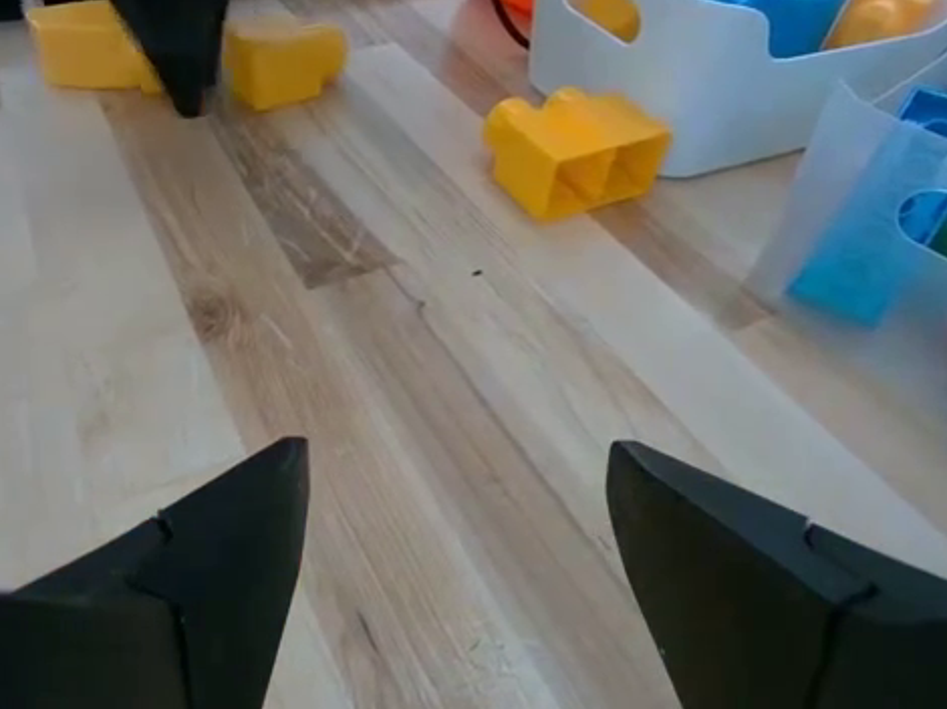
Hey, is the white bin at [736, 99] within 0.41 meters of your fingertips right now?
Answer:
yes
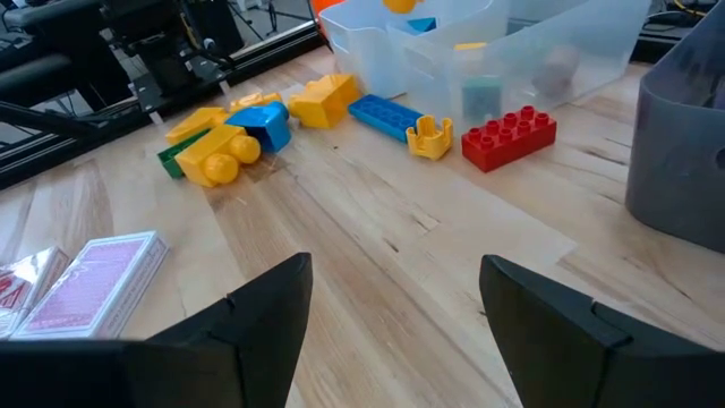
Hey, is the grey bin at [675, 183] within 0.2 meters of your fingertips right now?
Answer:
yes
